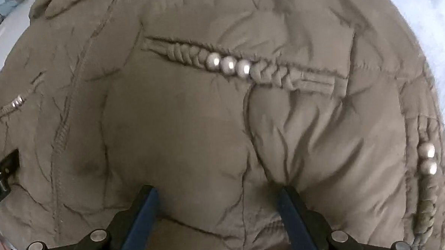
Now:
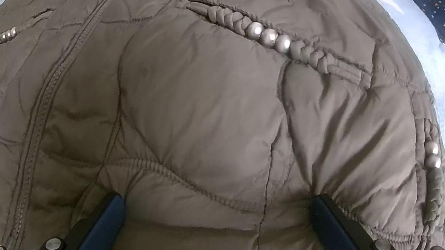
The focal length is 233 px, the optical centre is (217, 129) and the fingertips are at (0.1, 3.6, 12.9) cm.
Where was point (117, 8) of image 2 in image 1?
[93, 62]
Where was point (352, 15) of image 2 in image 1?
out of view
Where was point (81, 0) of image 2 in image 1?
[64, 57]
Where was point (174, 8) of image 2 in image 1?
[140, 52]
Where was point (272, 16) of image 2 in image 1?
[229, 37]
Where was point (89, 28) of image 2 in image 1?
[76, 88]
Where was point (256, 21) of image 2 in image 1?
[212, 51]
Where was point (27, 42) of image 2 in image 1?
[33, 110]
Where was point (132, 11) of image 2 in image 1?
[104, 64]
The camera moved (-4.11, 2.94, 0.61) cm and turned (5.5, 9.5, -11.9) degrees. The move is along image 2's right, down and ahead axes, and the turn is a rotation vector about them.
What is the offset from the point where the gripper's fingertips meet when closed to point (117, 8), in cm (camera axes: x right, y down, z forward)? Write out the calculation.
Same point in image 1: (93, 62)
Lens distortion: large, but it mostly cancels out here
With the camera's turn undone = (93, 62) rotated by (-5.5, -9.5, 11.9) degrees = (59, 50)
Parallax in x = 59 − 117 = -58 px
Pixels from centre = 59 − 217 = -158 px
Depth = (focal length × move right − pixels from centre × move ahead) / parallax = (233 × (-4.11) − (-158) × 0.61) / (-58) = (-957.63 − (-96.38)) / (-58) = -861.25 / (-58) = 14.8 cm
Right of the camera ≈ -7.6 cm
Down from the camera ≈ -9.1 cm
From the fingertips = (right, down, depth) − fingertips = (-7.6, -9.1, 14.8) − (0.1, 3.6, 12.9) = (-7.7, -12.7, 1.9) cm
Between the fingers? no
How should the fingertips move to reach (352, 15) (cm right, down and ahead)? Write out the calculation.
Same point in image 1: out of view, so can't triangulate
Depth by eye ≈ 15.3 cm
Right of the camera ≈ 11.3 cm
Down from the camera ≈ -9.5 cm
From the fingertips = (right, down, depth) − fingertips = (11.3, -9.5, 15.3) − (0.1, 3.6, 12.9) = (11.2, -13.1, 2.4) cm
Between the fingers? no
